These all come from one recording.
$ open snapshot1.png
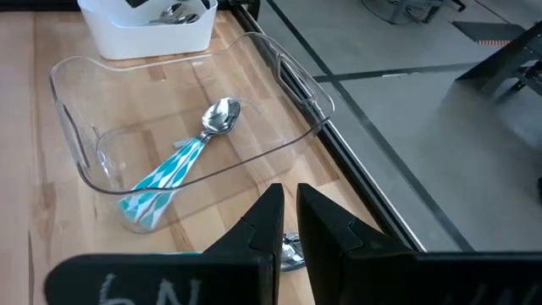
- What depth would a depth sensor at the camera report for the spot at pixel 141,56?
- about 1.5 ft
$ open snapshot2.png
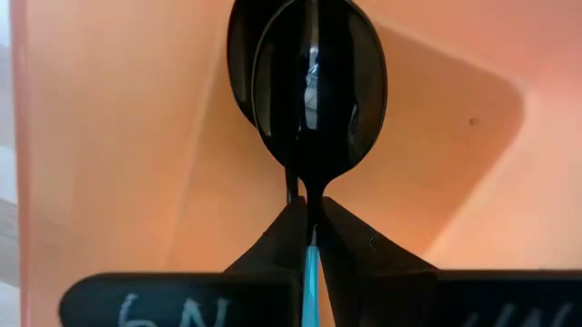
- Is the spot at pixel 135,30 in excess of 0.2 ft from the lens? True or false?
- true
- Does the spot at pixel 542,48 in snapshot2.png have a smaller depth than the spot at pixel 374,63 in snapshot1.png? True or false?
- true
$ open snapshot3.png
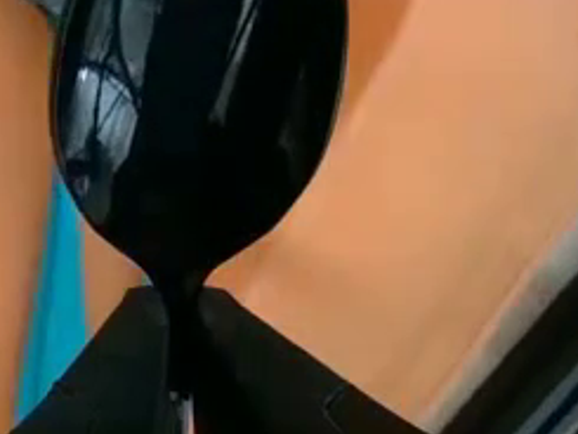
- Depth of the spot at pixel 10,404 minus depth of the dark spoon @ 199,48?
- about 0.4 ft
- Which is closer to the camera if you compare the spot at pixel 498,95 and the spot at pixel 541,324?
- the spot at pixel 498,95
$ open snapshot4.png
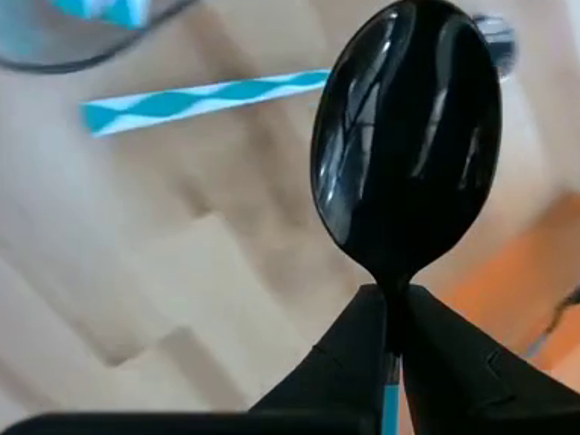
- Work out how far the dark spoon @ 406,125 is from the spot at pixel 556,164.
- about 0.8 ft
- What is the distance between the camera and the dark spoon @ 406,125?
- about 0.3 ft
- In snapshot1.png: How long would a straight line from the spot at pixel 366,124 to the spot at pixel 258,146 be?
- about 5.2 ft
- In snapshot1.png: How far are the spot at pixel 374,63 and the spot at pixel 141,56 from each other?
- about 7.4 ft
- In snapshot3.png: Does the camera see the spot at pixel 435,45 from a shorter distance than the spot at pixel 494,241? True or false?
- true
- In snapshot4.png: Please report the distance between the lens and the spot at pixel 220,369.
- about 0.9 ft
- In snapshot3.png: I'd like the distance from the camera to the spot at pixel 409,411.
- about 0.9 ft
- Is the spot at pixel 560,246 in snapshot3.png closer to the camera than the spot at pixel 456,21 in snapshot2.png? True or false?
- false
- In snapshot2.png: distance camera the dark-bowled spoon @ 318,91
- about 0.3 ft
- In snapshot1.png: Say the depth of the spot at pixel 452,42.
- about 9.8 ft
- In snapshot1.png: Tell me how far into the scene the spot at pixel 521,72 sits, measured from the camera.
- about 7.8 ft
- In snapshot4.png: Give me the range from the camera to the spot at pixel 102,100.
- about 0.7 ft
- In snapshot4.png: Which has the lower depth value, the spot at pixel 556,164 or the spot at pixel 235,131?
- the spot at pixel 235,131
